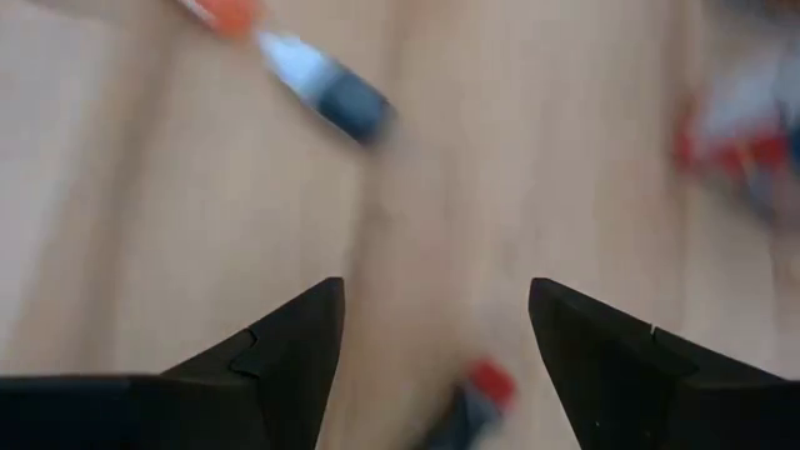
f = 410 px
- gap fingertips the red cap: 1.9 in.
